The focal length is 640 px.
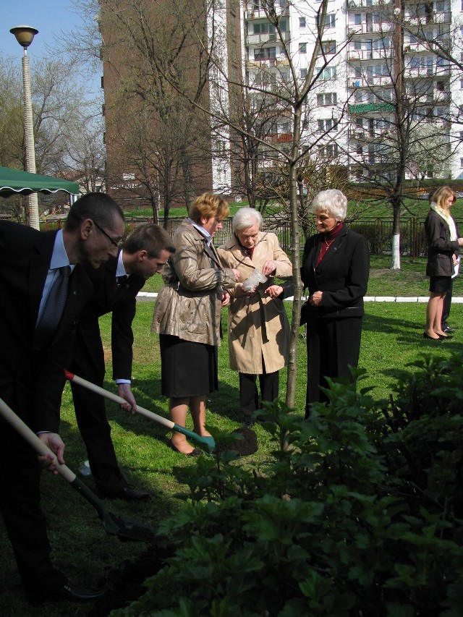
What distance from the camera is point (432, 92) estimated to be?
17.7 m

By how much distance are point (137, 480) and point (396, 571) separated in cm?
357

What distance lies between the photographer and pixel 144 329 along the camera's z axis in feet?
34.9

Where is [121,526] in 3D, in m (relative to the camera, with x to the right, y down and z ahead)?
(-0.62, 1.22, 3.57)

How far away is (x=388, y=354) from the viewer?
8.42 meters

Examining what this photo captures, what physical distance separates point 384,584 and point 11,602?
2324 mm

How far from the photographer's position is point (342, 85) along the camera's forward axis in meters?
19.7

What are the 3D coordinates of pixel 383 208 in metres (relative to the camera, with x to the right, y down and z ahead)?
(7.28, -4.77, 30.55)

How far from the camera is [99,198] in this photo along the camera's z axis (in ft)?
9.61

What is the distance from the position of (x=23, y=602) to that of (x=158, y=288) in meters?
13.0

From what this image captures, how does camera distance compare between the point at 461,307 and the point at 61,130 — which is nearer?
the point at 461,307

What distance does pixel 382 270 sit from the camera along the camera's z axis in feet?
59.1

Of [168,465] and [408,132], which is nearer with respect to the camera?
[168,465]

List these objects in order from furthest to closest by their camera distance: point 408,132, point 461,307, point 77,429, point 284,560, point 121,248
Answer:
1. point 408,132
2. point 461,307
3. point 77,429
4. point 121,248
5. point 284,560

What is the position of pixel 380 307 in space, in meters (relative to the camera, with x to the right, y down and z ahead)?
(2.83, -0.01, 12.15)

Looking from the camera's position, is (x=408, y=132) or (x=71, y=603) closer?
(x=71, y=603)

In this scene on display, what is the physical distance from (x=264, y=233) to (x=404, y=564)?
184 inches

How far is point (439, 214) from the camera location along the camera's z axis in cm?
881

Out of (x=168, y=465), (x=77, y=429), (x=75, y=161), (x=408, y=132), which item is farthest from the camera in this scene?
(x=75, y=161)

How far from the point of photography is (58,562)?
11.6 ft

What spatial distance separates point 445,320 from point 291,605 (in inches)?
342

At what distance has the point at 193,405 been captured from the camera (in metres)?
5.25

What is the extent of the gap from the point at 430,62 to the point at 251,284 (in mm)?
15925
